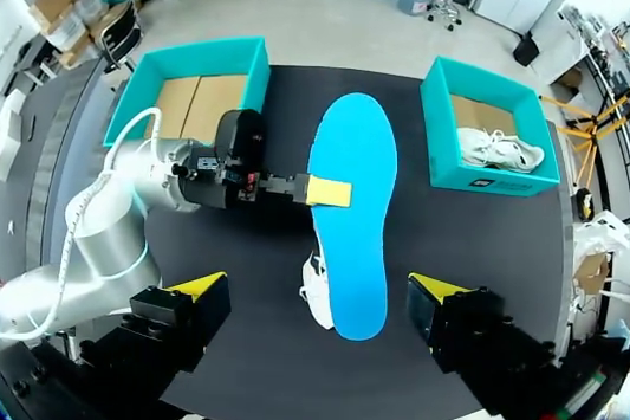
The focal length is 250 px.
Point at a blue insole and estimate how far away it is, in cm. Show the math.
Location: (354, 149)
Edge pixels: (313, 217), (384, 217)
Apparent size = 384 − 313 = 71 px
Physical size ≈ 6.5 cm
Distance = focal length × physical size / apparent size = 250 × 6.5 / 71 = 22.9 cm
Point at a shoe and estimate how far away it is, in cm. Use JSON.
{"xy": [315, 291], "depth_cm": 43.2}
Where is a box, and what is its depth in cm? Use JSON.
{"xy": [506, 105], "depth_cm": 60.0}
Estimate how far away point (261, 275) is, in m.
0.495
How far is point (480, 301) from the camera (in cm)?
6.5
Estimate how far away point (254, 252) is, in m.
0.508
